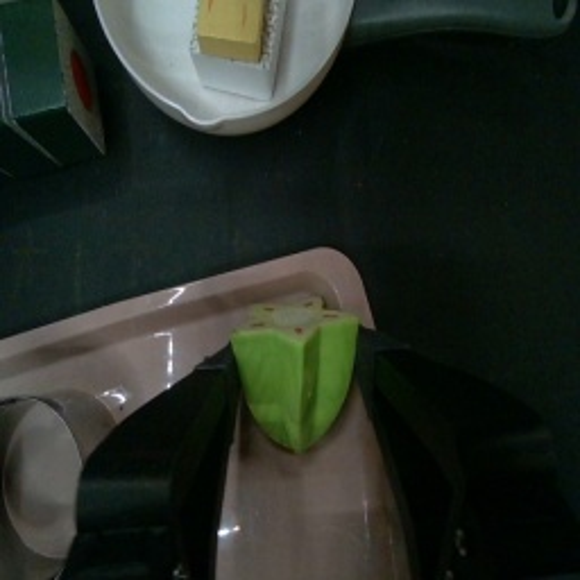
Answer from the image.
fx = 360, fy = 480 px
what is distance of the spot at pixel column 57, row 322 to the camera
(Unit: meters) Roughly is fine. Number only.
0.14

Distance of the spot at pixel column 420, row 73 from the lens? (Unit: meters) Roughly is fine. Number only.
0.16

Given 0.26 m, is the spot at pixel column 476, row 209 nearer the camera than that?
Yes

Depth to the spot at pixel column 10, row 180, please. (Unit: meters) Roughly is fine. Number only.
0.15

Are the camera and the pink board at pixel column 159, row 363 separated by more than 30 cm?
No

